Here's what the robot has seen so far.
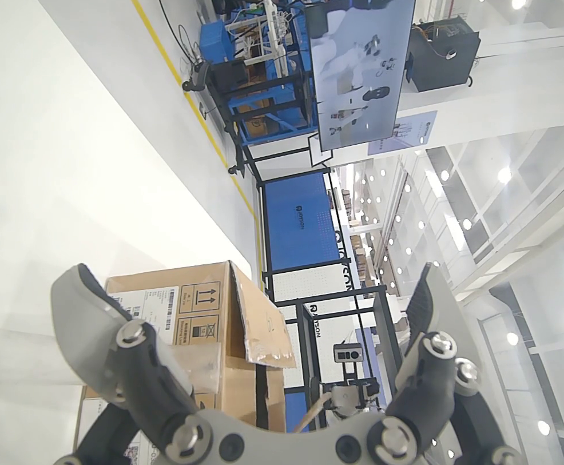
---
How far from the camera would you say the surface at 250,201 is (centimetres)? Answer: ~373 cm
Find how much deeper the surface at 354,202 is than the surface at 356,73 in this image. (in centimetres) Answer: ~310 cm
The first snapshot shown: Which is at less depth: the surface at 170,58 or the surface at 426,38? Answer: the surface at 170,58
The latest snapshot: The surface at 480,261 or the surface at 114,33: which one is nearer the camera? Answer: the surface at 114,33
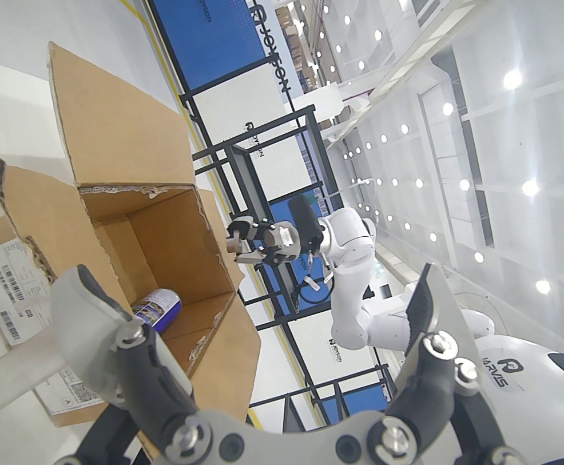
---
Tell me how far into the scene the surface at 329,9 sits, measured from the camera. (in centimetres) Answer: ~559 cm
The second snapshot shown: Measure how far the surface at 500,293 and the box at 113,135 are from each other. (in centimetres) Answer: ~626 cm
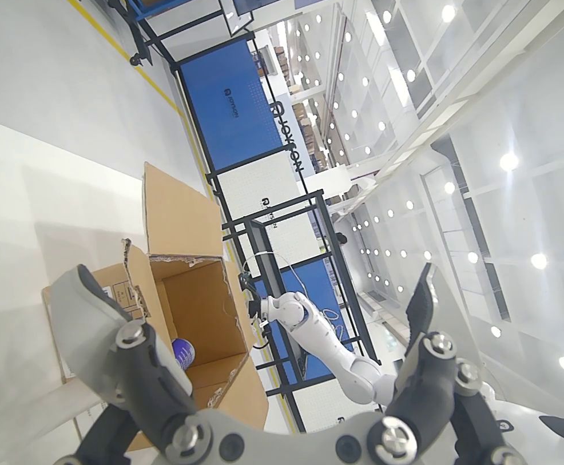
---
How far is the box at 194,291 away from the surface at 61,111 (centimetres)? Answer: ~148 cm
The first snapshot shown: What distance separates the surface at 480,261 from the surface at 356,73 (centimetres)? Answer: ~401 cm
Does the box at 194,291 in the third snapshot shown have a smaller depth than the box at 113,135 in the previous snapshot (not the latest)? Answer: no
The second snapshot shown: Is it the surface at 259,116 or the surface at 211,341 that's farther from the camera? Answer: the surface at 259,116
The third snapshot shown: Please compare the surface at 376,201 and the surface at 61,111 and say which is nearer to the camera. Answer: the surface at 61,111
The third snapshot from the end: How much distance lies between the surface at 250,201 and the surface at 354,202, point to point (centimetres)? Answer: ~268 cm
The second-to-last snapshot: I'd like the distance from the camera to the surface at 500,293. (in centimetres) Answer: ~474 cm
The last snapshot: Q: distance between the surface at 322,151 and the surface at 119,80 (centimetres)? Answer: ~469 cm
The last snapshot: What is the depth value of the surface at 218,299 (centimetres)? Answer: ~62 cm
